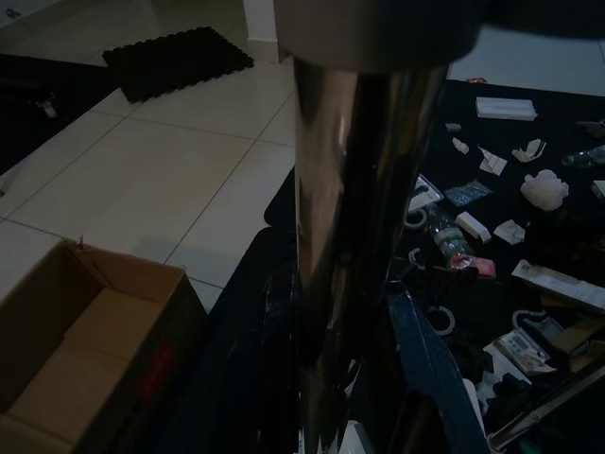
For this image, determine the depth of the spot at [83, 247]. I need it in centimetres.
Approximately 74.7 cm.
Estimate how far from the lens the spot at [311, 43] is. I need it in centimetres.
Approximately 6.6 cm.
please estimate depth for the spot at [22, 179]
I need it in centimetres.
Approximately 117.2 cm.
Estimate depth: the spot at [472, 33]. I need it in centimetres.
Approximately 6.4 cm.
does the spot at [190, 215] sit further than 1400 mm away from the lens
Nope.
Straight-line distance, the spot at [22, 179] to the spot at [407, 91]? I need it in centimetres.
Approximately 143.4 cm.
